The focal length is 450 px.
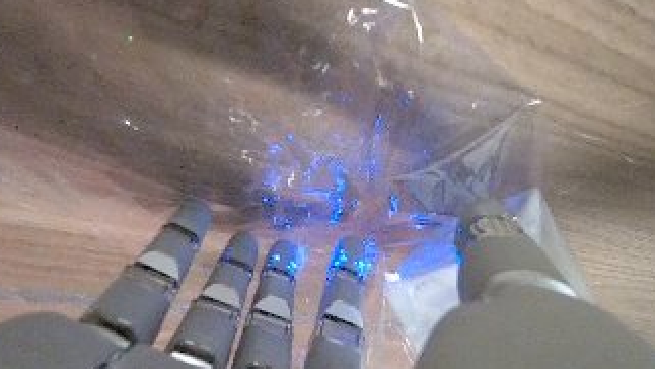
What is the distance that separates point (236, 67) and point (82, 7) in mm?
37

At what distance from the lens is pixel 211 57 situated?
0.390 ft

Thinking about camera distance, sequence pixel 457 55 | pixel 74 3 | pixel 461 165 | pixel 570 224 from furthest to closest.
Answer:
pixel 570 224
pixel 461 165
pixel 457 55
pixel 74 3

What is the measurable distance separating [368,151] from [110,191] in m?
0.09

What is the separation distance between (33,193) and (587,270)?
0.28 metres

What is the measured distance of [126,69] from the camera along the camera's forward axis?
0.389ft

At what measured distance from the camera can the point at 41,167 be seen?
0.463 ft

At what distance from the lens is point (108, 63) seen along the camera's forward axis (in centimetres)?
11.7

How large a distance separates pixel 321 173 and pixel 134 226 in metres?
0.07

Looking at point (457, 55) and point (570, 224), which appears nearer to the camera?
point (457, 55)

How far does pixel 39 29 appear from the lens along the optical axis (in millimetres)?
112

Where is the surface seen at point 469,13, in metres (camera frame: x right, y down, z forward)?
(0.036, -0.039, 0.126)

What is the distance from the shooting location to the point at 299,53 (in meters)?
0.12

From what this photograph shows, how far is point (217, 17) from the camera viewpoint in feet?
0.36

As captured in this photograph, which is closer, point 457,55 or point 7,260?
point 457,55

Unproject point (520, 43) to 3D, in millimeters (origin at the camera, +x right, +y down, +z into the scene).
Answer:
(53, -34, 136)

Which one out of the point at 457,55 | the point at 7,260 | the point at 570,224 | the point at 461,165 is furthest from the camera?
the point at 570,224

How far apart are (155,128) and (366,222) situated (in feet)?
0.25

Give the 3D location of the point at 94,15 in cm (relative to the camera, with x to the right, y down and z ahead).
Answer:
(-5.5, -3.6, 11.1)

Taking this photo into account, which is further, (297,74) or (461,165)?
(461,165)

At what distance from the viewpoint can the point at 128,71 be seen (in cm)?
11.9

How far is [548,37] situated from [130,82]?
0.374 feet

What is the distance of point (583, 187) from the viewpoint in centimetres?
19.7
